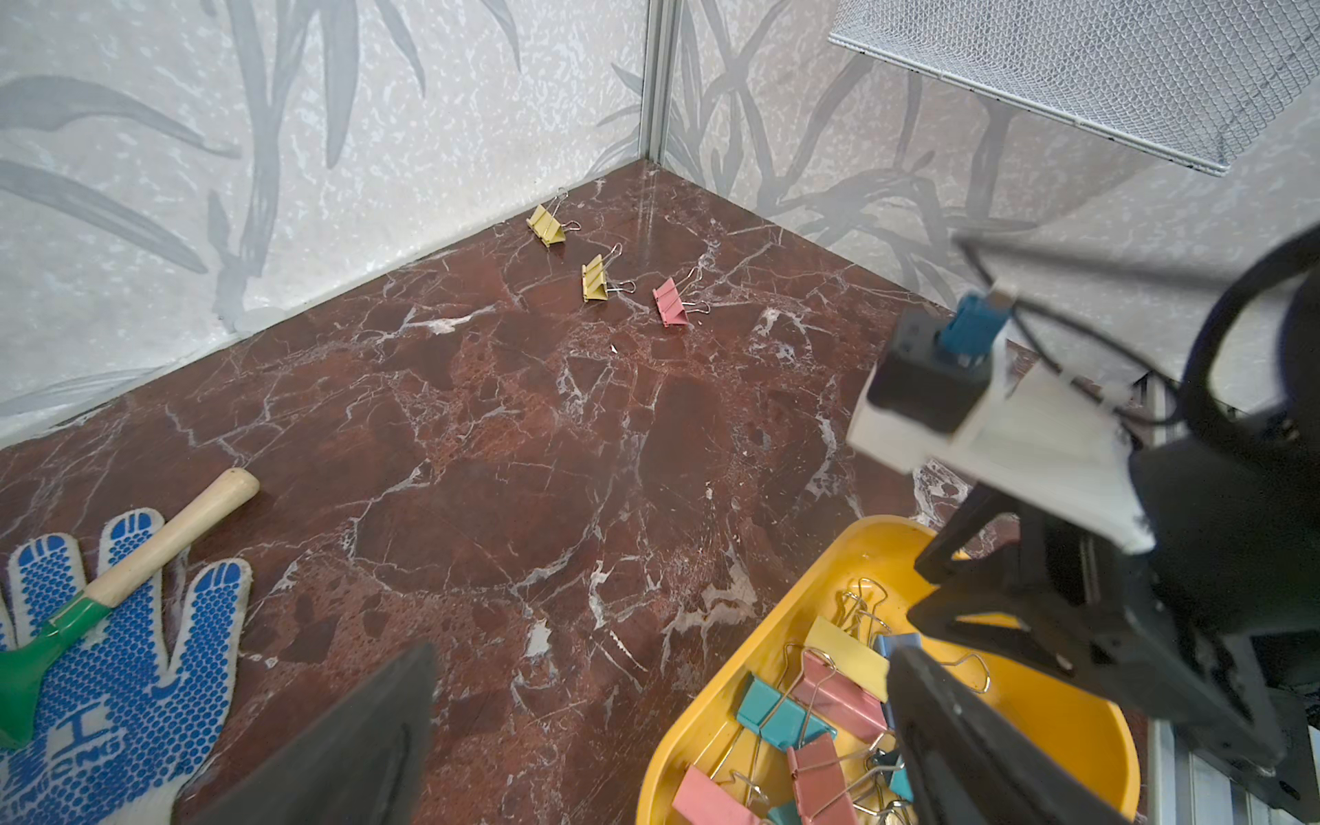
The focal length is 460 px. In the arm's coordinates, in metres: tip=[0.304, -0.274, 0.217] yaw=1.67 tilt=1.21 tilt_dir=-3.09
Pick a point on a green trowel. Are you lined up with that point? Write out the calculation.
Green trowel: at (176, 537)
Spot straight below the gripper: (615, 789)
Error right in the image ~ -0.276 m
Error up in the image ~ 0.112 m
Image right, in the arm's axes = (cos(yaw), sin(yaw)) = (cos(1.67), sin(1.67)) = (-0.099, 0.995)
Image up, in the arm's axes = (-sin(yaw), cos(yaw)) = (-0.995, -0.099)
Move = error right * image right + error up * image up = -0.276 * (-0.099, 0.995) + 0.112 * (-0.995, -0.099) = (-0.084, -0.286) m
Target = tip + move = (0.304, -0.274) + (-0.084, -0.286) = (0.220, -0.560) m
Length of the move = sqrt((-0.084)**2 + (-0.286)**2) = 0.298 m
Lined up (within 0.02 m)? 0.298 >= 0.02, so no
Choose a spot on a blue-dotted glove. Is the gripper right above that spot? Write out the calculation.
Blue-dotted glove: at (130, 709)
Spot straight below the gripper: (615, 789)
Error right in the image ~ -0.252 m
Error up in the image ~ 0.029 m
Image right, in the arm's axes = (cos(yaw), sin(yaw)) = (cos(1.67), sin(1.67)) = (-0.099, 0.995)
Image up, in the arm's axes = (-sin(yaw), cos(yaw)) = (-0.995, -0.099)
Move = error right * image right + error up * image up = -0.252 * (-0.099, 0.995) + 0.029 * (-0.995, -0.099) = (-0.004, -0.254) m
Target = tip + move = (0.304, -0.274) + (-0.004, -0.254) = (0.300, -0.528) m
Length of the move = sqrt((-0.004)**2 + (-0.254)**2) = 0.254 m
Lined up (within 0.02 m)? 0.254 >= 0.02, so no
